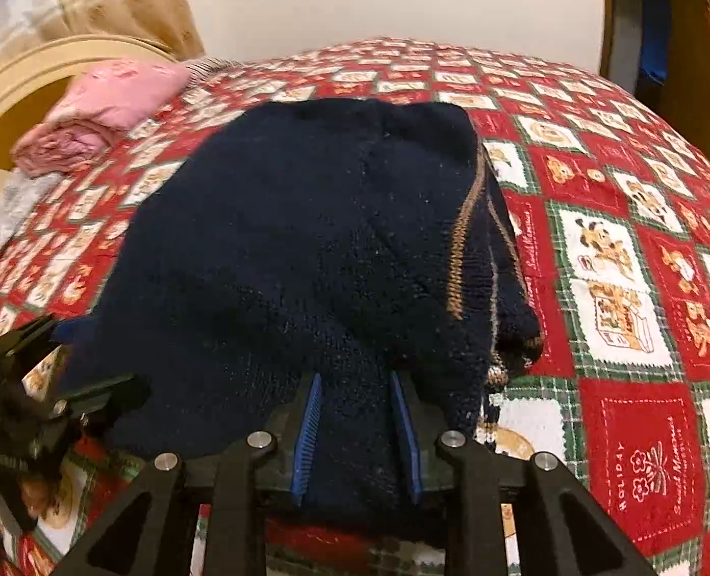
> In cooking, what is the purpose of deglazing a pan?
To dissolve browned residue for a sauce.
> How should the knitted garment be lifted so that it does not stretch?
Support its weight evenly from beneath.
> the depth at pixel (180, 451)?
About 10.3 cm from the camera.
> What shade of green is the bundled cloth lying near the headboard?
It is pink, not green.
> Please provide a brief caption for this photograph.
Dark knitted garment on a holiday-patterned bedspread
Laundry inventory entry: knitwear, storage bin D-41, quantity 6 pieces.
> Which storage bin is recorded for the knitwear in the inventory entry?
The knitwear is recorded in storage bin D-41.
